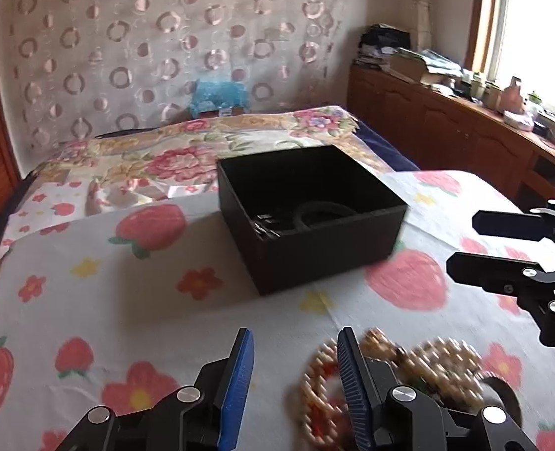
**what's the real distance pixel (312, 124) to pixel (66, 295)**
127.6cm

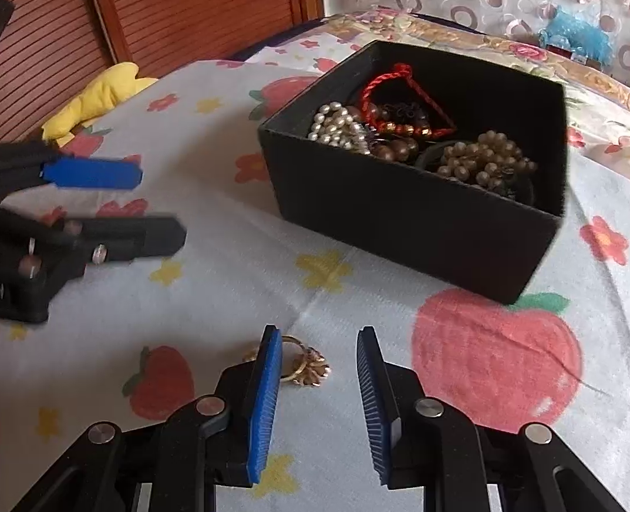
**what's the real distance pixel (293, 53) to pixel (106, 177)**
85.1cm

